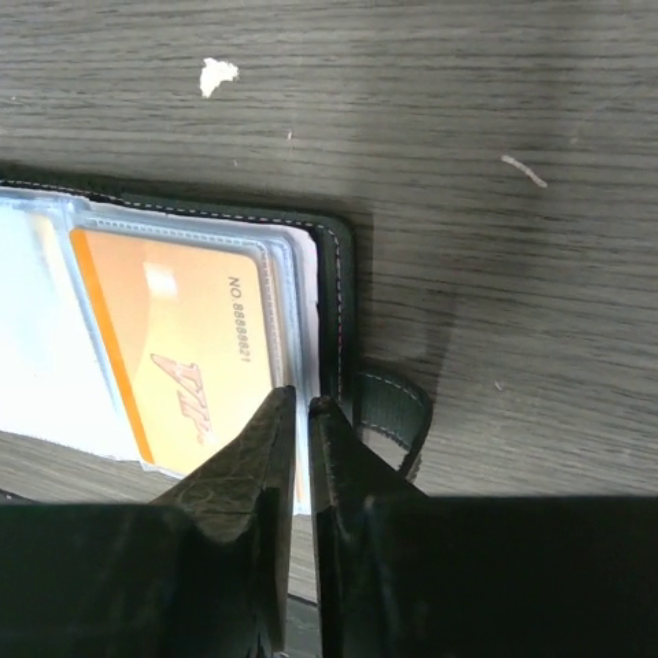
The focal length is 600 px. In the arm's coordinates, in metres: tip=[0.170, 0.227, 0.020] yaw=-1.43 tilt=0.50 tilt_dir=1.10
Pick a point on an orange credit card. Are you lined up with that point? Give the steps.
Orange credit card: at (176, 295)
Where the gripper would land: (320, 379)
Error right in the picture: about -0.033 m
Error up in the picture: about 0.026 m
Picture right, in the arm's axes = (cos(yaw), sin(yaw)) = (cos(-1.43), sin(-1.43)) = (0.140, -0.990)
Picture up, in the arm's axes = (-sin(yaw), cos(yaw)) = (0.990, 0.140)
Move = error right * picture right + error up * picture up = -0.033 * (0.140, -0.990) + 0.026 * (0.990, 0.140) = (0.021, 0.036) m
Goal = tip + move = (0.170, 0.227) + (0.021, 0.036) = (0.191, 0.263) m
Distance to move = sqrt(0.021^2 + 0.036^2) = 0.042 m
Lined up (within 0.02 m)? 0.042 >= 0.02, so no
